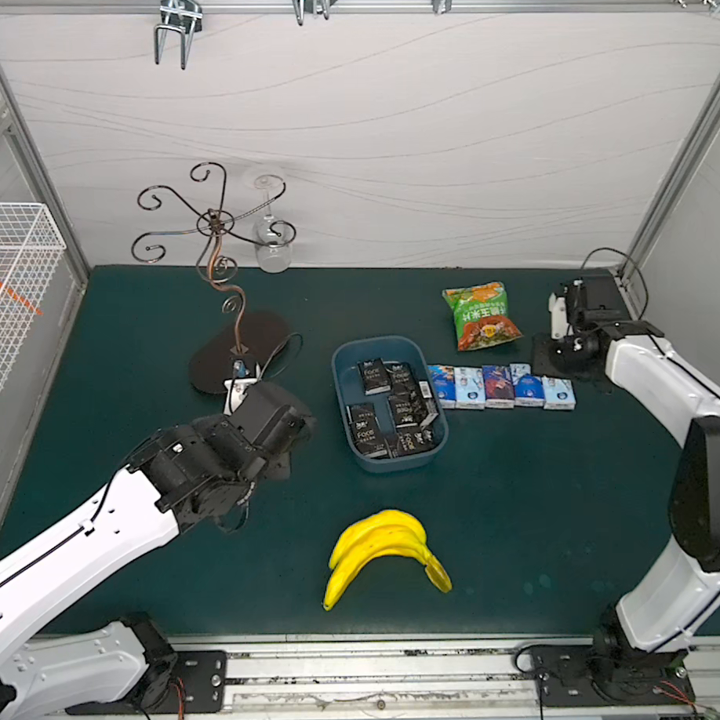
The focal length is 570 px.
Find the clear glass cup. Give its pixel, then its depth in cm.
(273, 255), 101.4 cm
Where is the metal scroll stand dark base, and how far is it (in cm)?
(253, 344), 108.9 cm
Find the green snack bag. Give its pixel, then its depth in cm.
(481, 314), 110.3 cm
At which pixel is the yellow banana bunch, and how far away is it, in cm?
(390, 531), 82.1 cm
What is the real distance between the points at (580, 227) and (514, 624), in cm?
78.0
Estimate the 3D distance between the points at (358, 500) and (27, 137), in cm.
83.8
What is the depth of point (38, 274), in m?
0.76
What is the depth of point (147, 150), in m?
1.04
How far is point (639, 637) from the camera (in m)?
0.64
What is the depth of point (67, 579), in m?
0.44
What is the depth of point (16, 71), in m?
0.93
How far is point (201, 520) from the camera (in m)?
0.52
